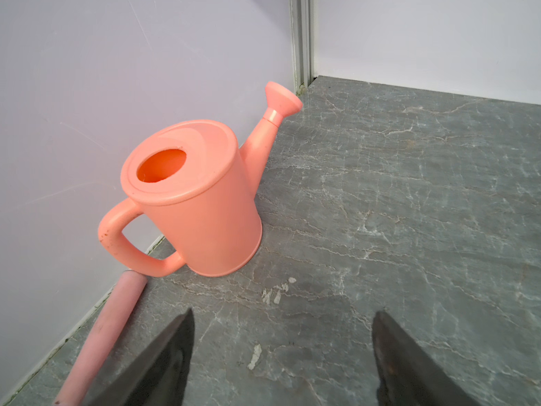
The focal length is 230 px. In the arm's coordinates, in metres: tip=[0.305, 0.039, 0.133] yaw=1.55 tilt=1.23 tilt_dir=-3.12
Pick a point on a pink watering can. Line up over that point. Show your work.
Pink watering can: pixel (192, 199)
Spot straight below the gripper: (291, 380)
Error right in the picture ~ -0.061 m
Error up in the picture ~ 0.088 m
Picture right, in the arm's axes = (cos(yaw), sin(yaw)) = (cos(1.55), sin(1.55)) = (0.021, 1.000)
Picture up, in the arm's axes = (-sin(yaw), cos(yaw)) = (-1.000, 0.021)
Move = error right * picture right + error up * picture up = -0.061 * (0.021, 1.000) + 0.088 * (-1.000, 0.021) = (-0.089, -0.059) m
New position = tip + move = (0.305, 0.039) + (-0.089, -0.059) = (0.216, -0.020) m
Length of the move = sqrt((-0.089)**2 + (-0.059)**2) = 0.107 m
Lined up before the move (within 0.02 m)? 0.107 >= 0.02, so no
